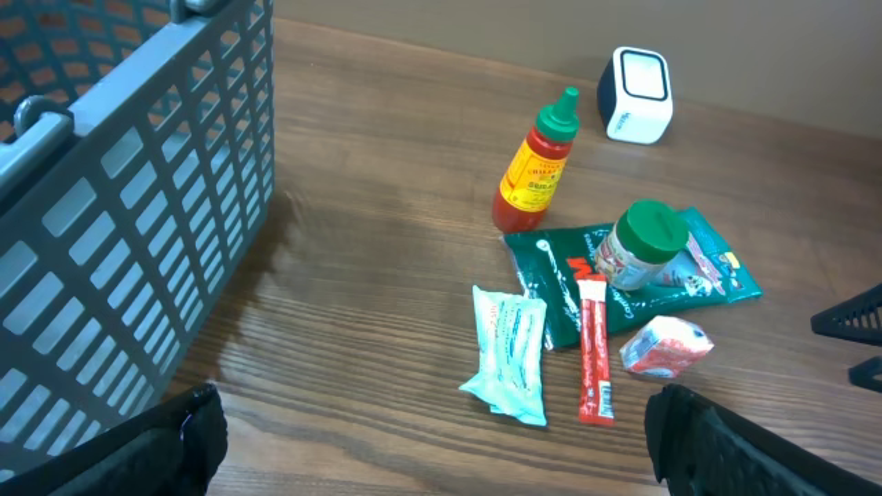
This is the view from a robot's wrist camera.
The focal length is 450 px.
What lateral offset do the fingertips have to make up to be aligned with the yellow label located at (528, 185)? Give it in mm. Should be 89 mm to the right.
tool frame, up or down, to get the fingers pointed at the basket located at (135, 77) To aim directly at the basket located at (135, 77), the end effector must shift, in its own frame, up.
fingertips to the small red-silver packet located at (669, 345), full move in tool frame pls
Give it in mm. It's 202 mm to the right, 180 mm down and 250 mm forward in the gripper's frame.
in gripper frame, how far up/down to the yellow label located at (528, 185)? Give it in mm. In the gripper frame, the vertical correction needed to align with the yellow label located at (528, 185) is 74 mm down.
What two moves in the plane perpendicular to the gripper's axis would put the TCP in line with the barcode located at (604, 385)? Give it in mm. To line the gripper up with the barcode located at (604, 385) in its own frame, it should move 153 mm to the right and 230 mm down.
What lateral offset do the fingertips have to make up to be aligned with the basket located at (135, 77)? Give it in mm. Should be 130 mm to the left.
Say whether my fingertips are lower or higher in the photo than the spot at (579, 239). The fingertips are lower in the photo.
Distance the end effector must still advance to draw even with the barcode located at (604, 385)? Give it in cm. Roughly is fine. Around 25 cm to go.
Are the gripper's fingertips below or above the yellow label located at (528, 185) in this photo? The gripper's fingertips appear below the yellow label located at (528, 185) in the photo.
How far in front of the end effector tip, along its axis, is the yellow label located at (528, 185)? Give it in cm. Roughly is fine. About 38 cm along the axis.
